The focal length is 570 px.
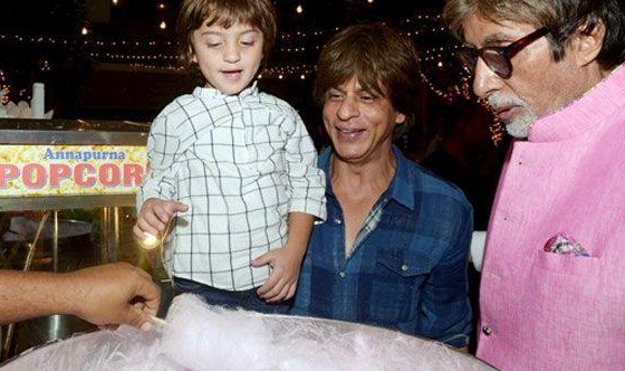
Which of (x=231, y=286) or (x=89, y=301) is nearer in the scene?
(x=89, y=301)

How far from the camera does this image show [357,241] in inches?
85.3

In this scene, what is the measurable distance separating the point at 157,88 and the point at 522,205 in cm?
1349

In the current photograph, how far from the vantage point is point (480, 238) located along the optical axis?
2138 millimetres

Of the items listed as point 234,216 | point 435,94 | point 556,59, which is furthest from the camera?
point 435,94

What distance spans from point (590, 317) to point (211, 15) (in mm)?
1601

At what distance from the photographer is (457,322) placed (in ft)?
7.14

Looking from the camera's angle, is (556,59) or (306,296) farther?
(306,296)

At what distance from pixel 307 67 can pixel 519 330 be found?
9.90m

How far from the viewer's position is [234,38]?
83.8 inches

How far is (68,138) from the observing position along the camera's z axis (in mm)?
2572

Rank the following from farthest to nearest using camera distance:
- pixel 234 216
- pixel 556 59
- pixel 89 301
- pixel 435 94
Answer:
pixel 435 94 → pixel 234 216 → pixel 556 59 → pixel 89 301

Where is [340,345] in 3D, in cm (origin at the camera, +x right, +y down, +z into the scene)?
(5, 28, 102)

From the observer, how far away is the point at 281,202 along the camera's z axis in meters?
2.19

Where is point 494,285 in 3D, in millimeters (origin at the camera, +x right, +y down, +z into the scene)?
(460, 251, 1430)

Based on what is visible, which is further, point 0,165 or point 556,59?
point 0,165

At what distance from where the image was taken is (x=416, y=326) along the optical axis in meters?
2.18

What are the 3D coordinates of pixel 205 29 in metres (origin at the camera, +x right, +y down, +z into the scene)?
(-0.39, -0.57, 2.12)

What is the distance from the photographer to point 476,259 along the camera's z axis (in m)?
2.08

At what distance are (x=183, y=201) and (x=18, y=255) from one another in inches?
113

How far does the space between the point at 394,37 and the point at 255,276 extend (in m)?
1.08

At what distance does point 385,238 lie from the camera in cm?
216

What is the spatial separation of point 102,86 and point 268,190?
12505 mm
